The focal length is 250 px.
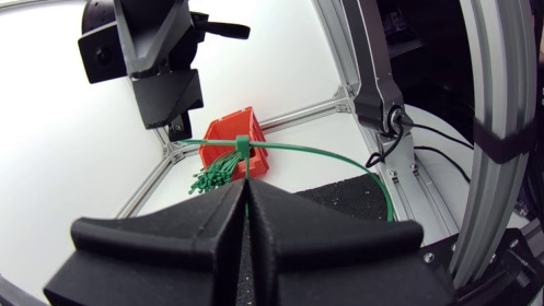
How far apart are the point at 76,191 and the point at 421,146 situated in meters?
0.846

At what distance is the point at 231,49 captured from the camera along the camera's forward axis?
0.746 m

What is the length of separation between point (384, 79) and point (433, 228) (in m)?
0.238

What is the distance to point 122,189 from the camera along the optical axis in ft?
2.278

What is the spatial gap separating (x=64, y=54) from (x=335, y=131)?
2.855ft

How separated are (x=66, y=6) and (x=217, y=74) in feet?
2.045

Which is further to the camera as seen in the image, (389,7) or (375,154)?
(389,7)

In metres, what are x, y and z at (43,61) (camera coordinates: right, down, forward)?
(-0.650, -0.237, 0.445)

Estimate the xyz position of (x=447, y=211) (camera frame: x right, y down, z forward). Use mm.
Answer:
(253, 93, 287)

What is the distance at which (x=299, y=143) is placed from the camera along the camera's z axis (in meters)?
0.712

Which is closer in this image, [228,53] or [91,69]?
[91,69]

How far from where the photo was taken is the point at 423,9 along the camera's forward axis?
910mm

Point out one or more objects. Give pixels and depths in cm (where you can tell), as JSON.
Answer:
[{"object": "cable tie", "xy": [238, 145]}, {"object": "red box", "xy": [243, 124], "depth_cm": 75.5}]

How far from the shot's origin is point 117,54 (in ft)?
0.519

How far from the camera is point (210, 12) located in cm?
68.3

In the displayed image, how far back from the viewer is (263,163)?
615mm

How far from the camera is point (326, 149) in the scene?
0.631 meters

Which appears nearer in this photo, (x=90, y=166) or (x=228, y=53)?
(x=90, y=166)
